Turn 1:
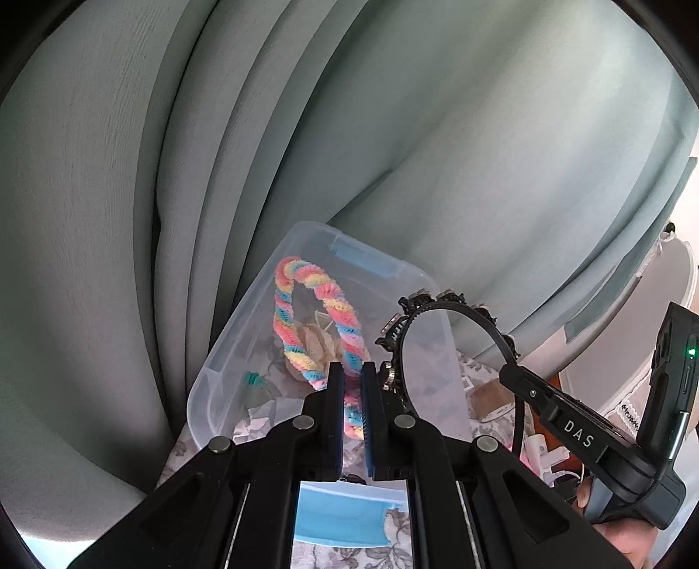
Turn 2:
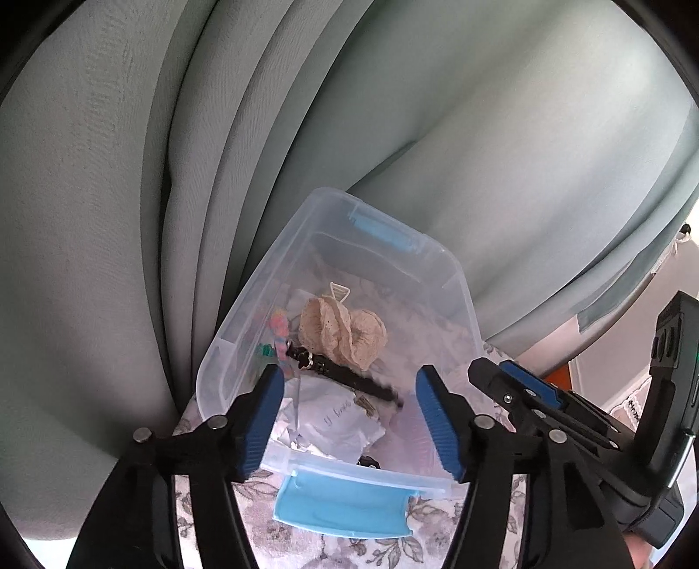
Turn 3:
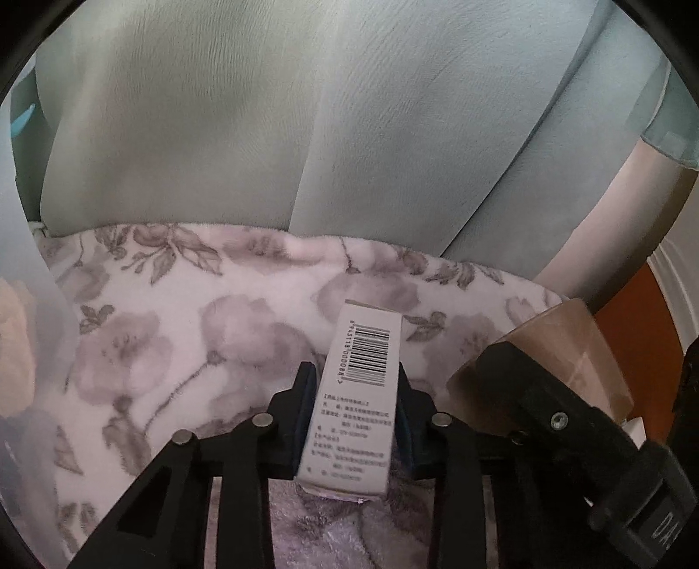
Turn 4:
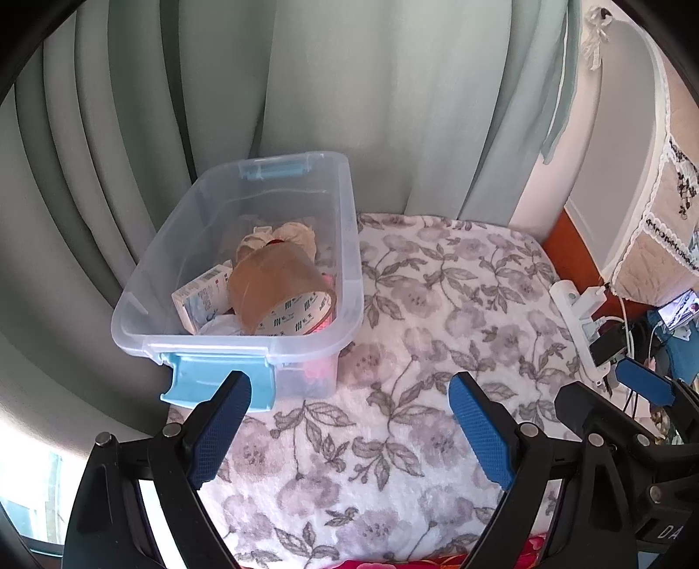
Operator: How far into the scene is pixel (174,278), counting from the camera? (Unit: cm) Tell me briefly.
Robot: The camera is 25.0 cm from pixel (174,278).
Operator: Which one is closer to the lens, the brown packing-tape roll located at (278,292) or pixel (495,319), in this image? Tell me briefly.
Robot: The brown packing-tape roll located at (278,292) is closer.
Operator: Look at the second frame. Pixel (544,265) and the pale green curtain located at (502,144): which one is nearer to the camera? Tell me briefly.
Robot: The pale green curtain located at (502,144), by the look of it.
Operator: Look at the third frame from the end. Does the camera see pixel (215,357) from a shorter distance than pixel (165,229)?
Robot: yes
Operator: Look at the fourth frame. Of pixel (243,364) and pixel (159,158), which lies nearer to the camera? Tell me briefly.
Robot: Pixel (243,364) is nearer.
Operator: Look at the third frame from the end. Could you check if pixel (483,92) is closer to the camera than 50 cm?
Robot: yes
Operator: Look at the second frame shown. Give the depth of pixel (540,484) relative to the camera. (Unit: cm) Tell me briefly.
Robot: Roughly 4.2 cm.
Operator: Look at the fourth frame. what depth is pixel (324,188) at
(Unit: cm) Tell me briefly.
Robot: 37.4 cm or so.
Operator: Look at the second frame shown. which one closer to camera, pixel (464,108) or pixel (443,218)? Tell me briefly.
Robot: It looks like pixel (464,108) is nearer.
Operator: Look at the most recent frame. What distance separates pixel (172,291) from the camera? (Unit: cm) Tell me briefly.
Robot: I'd estimate 24.4 cm.
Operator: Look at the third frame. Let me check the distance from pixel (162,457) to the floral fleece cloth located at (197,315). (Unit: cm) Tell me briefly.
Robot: I'd say 9.2 cm.
